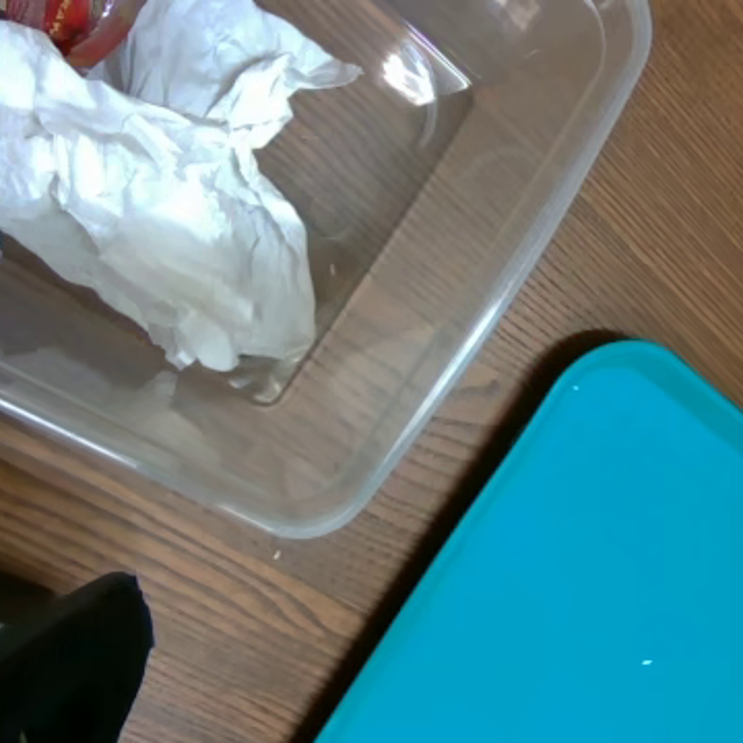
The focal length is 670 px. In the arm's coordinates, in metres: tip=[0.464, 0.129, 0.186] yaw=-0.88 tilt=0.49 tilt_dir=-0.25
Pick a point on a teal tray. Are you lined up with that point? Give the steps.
Teal tray: at (587, 628)
Going straight down, the gripper lands at: (277, 380)
Offset right in the picture ≈ 0.150 m
Offset up in the picture ≈ -0.140 m
Picture right, in the arm's axes = (cos(yaw), sin(yaw)) = (cos(-0.88), sin(-0.88)) = (0.637, -0.771)
Picture up, in the arm's axes = (-sin(yaw), cos(yaw)) = (0.771, 0.637)
Move = offset right * picture right + offset up * picture up = 0.150 * (0.637, -0.771) + (-0.140) * (0.771, 0.637) = (-0.012, -0.205) m
New position = tip + move = (0.464, 0.129) + (-0.012, -0.205) = (0.452, -0.076) m
Distance to move = sqrt((-0.012)^2 + (-0.205)^2) = 0.205 m
Lined up (within 0.02 m)? 0.205 >= 0.02, so no
